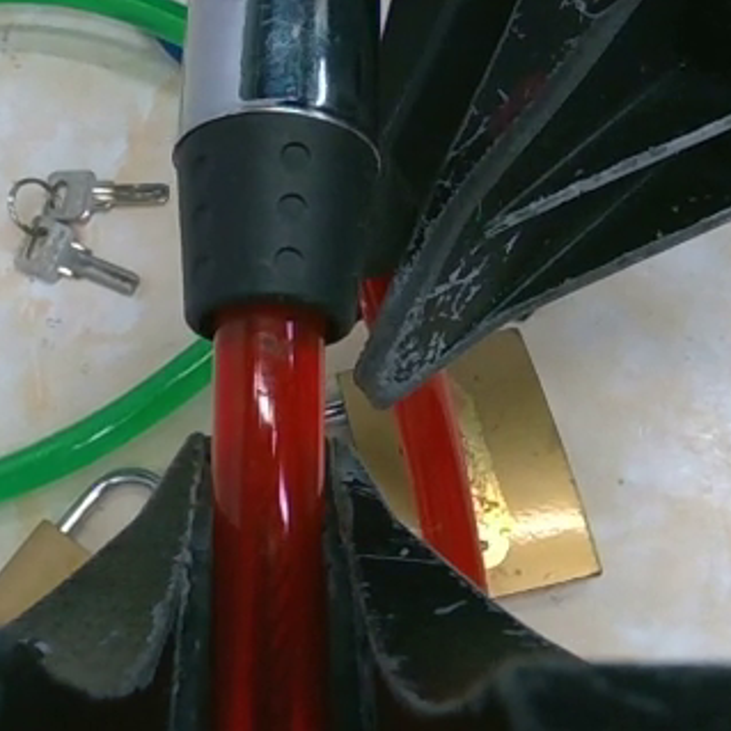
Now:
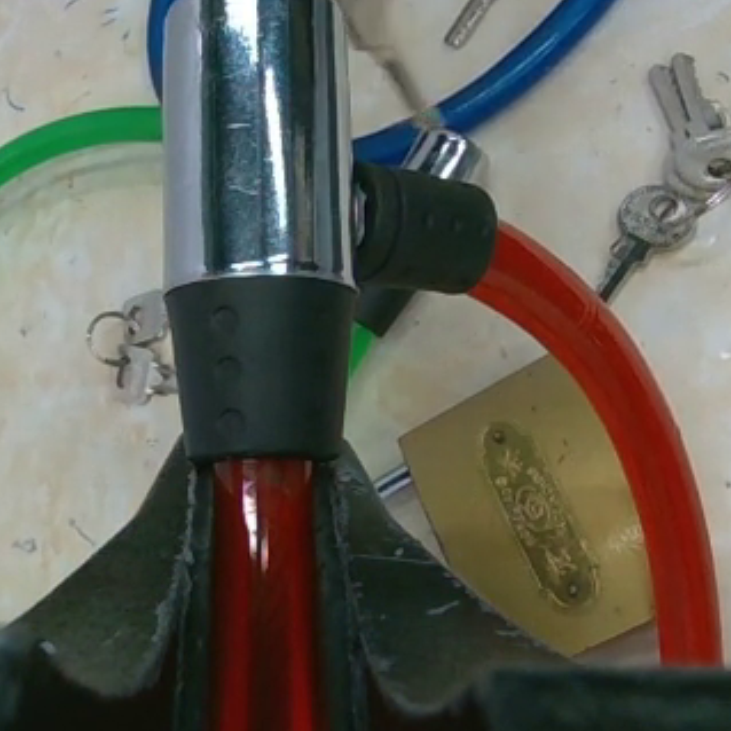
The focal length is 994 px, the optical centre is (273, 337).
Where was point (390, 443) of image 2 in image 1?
hidden
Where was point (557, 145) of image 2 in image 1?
hidden
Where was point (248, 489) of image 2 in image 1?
moved
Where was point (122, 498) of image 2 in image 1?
[10, 371]
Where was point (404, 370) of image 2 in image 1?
hidden
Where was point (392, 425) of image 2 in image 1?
hidden
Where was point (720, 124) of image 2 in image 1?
hidden
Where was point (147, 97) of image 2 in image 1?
out of view
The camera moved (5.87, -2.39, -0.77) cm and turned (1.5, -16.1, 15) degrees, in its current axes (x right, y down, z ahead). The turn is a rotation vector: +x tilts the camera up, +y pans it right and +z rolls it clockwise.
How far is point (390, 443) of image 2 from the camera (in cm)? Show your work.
Match in image 1: hidden, so can't triangulate
Depth by eye ≈ 27.2 cm
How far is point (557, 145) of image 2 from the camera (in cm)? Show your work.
Match in image 1: hidden, so can't triangulate
Depth by eye ≈ 27.6 cm
